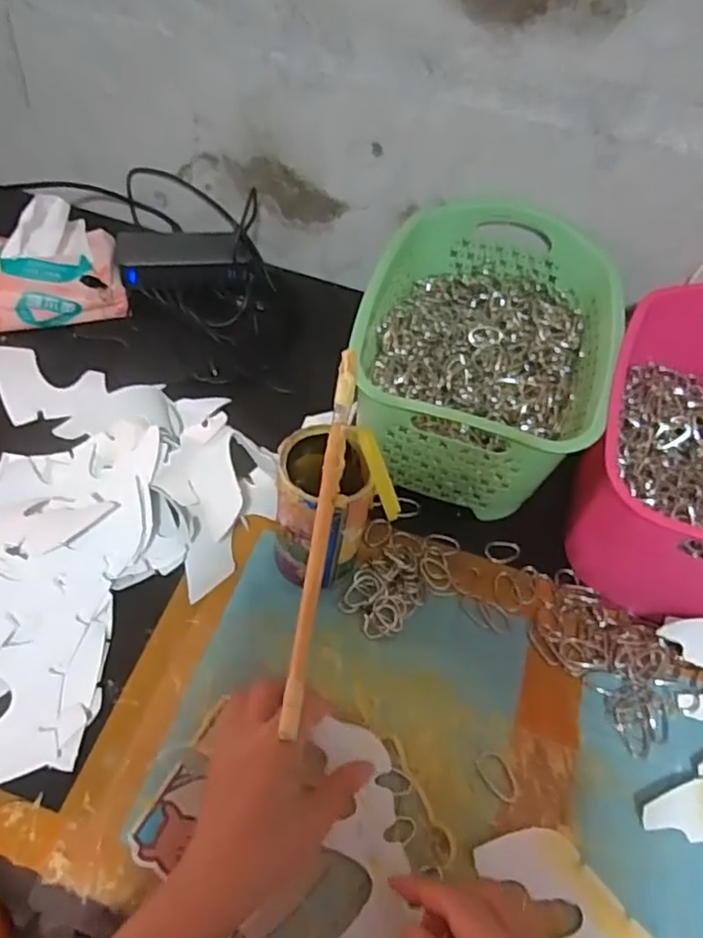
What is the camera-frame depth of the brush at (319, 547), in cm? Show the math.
Edge pixels: (353, 350), (285, 741)
Physical size across the line of sight ≈ 23.8 cm
Apparent size = √((353 - 285)² + (741 - 350)²) = 397 px
Focal length ≈ 650 px
Distance from the camera = focal length · physical size / apparent size = 650 · 23.8 / 397 = 39.0 cm
